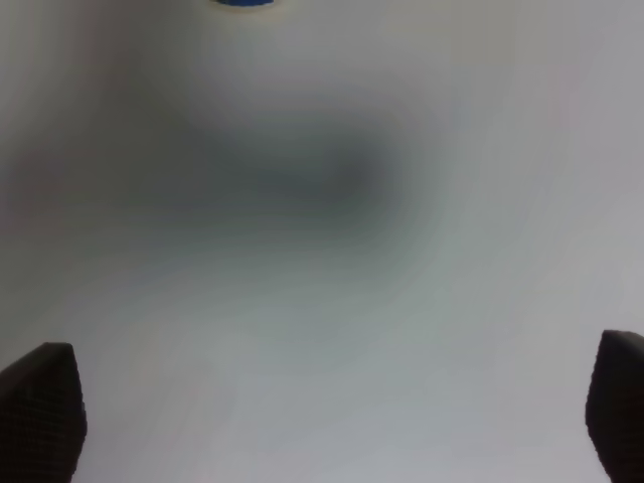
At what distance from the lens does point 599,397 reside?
12.0 cm

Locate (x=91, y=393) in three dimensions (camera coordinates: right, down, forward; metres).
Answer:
(-0.073, 0.047, 0.196)

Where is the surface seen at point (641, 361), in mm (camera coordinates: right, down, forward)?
(55, 20, 105)

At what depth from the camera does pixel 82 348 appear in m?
0.199

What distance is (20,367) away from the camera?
0.104 m

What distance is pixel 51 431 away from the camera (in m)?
0.106

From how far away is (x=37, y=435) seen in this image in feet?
0.332

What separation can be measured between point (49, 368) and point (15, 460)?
1.6 cm

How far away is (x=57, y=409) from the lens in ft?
0.355

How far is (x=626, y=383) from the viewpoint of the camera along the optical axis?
0.359 feet

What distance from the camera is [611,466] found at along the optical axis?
11.5 centimetres

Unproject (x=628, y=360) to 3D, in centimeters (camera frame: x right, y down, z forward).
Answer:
(5.5, 2.0, 10.9)

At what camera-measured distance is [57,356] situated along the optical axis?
0.357 ft
